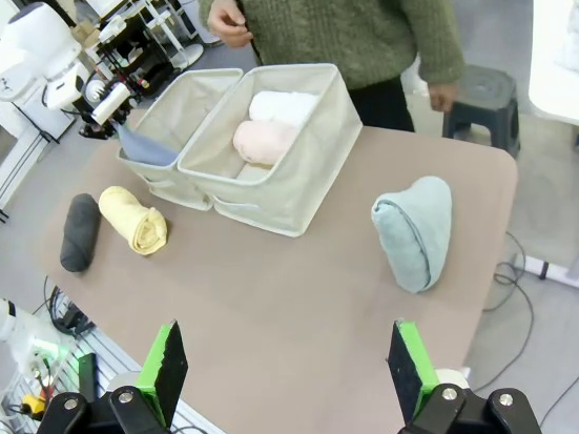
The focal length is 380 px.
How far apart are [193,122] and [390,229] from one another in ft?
2.258

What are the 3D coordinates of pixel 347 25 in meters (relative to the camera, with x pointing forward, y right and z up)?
(0.702, 0.118, 0.387)

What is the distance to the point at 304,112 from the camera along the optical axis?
69.7cm

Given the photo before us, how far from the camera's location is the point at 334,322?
54.0 centimetres

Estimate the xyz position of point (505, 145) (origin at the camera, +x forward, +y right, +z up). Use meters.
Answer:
(1.337, 0.861, 0.289)

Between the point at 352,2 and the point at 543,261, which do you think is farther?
the point at 543,261

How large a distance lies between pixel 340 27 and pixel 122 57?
288.3 centimetres

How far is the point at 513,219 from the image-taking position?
1.420m

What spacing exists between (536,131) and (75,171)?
3467 mm

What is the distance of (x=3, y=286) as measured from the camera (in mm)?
2617

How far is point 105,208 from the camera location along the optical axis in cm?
81.1

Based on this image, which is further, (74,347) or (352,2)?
(74,347)

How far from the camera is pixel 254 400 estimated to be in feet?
1.695

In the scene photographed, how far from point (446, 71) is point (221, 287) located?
1.969 ft

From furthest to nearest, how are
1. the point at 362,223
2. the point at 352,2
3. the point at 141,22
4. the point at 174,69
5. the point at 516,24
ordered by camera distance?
the point at 174,69
the point at 141,22
the point at 516,24
the point at 352,2
the point at 362,223

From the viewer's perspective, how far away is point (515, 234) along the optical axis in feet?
4.532

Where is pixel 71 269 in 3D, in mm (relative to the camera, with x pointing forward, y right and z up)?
(793, -512, -121)

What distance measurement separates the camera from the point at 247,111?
76.9cm

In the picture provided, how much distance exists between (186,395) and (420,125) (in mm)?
1672

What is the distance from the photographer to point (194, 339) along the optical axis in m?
0.613

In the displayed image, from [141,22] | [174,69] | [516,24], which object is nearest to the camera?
[516,24]

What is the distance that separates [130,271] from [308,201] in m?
0.417
